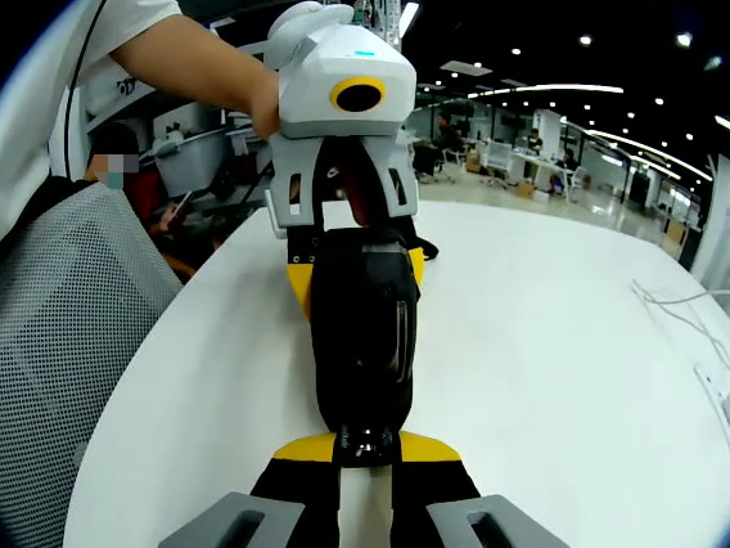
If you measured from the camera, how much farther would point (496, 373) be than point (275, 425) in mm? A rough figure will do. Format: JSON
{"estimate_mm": 29}

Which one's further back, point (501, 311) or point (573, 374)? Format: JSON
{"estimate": "point (501, 311)"}

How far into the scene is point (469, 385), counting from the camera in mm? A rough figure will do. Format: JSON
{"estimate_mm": 156}

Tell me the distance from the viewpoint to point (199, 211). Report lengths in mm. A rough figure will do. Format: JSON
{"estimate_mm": 1074}

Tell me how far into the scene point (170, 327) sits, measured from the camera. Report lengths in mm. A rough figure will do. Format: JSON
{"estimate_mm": 205}

